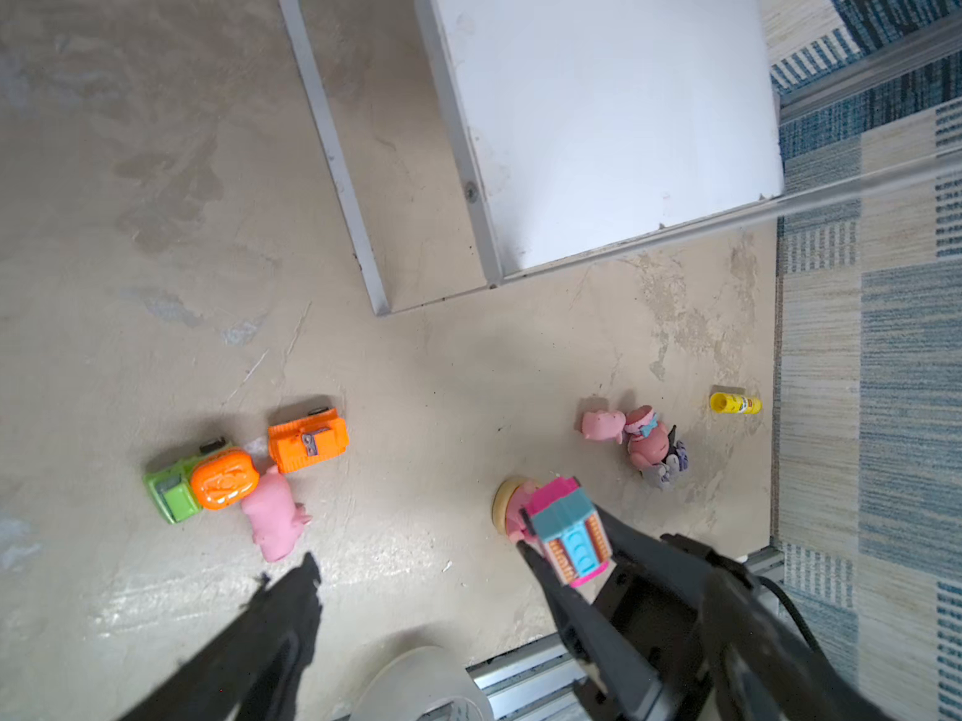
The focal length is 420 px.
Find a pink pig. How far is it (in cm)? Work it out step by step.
Location: (275, 513)
Edge pixels: (256, 488), (294, 549)
Apparent size = sqrt((294 - 256)^2 + (549 - 488)^2) = 72 px
Actual size ≈ 4.1 cm
Distance = focal length * actual size / apparent size = 420 * 4.1 / 72 = 23.9 cm
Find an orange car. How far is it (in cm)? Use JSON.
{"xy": [307, 439], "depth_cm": 25.2}
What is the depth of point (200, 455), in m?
0.24
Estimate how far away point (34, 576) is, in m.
0.21
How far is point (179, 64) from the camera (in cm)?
24.2
